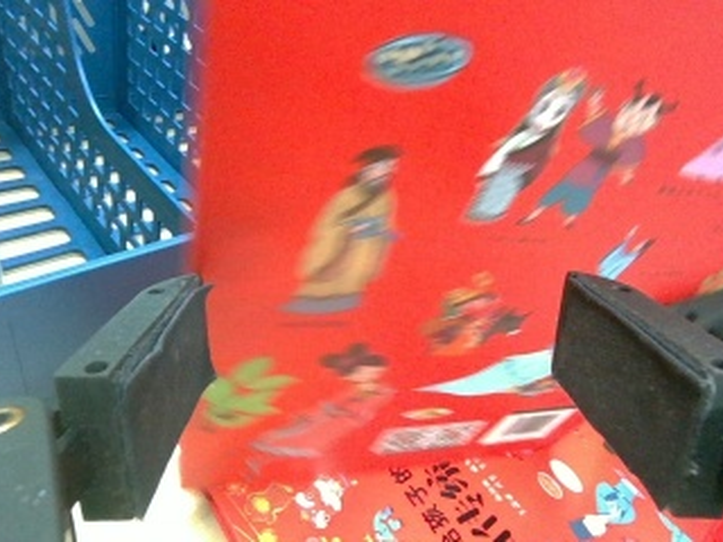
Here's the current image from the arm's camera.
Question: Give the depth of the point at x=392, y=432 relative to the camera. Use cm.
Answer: 19.1 cm.

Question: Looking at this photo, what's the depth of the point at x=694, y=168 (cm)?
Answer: 13.3 cm.

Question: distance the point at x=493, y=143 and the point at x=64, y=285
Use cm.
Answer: 14.2 cm.

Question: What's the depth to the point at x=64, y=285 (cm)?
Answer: 15.9 cm.

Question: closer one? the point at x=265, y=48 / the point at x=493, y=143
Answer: The point at x=265, y=48.

